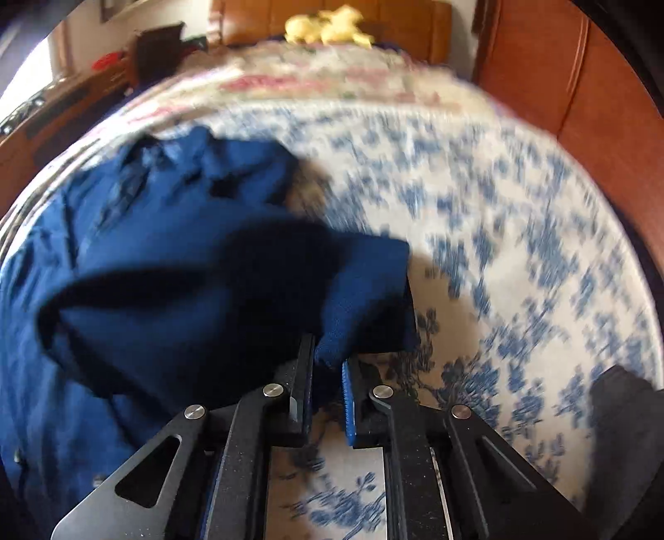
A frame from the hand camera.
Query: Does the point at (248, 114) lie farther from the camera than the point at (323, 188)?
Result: yes
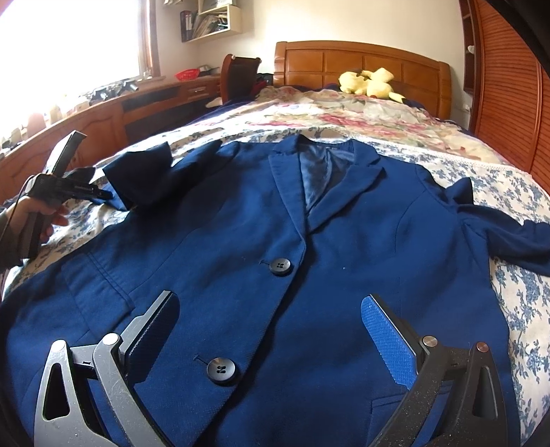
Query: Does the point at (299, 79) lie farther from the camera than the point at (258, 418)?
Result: yes
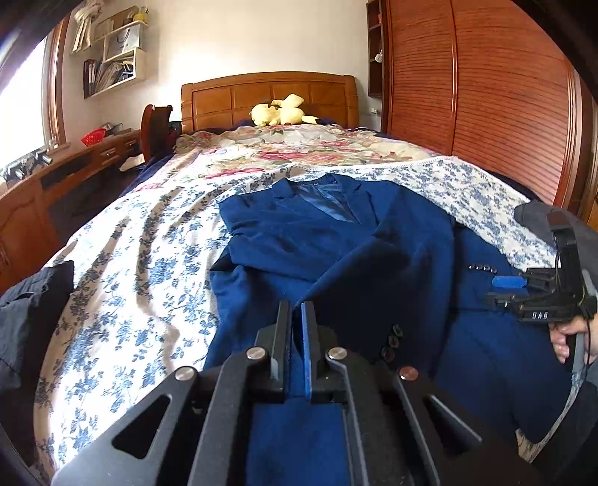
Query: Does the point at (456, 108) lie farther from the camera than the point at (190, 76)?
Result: no
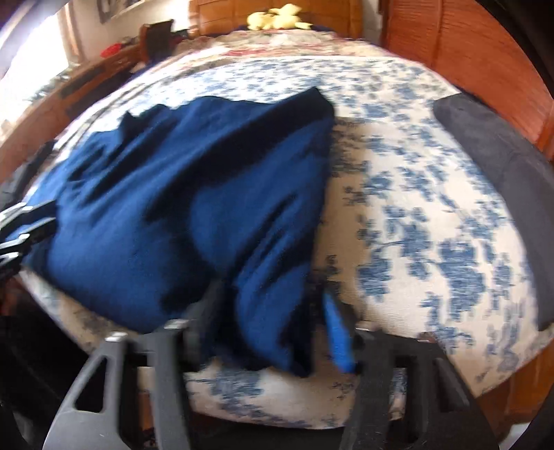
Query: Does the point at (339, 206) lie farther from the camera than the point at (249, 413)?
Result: yes
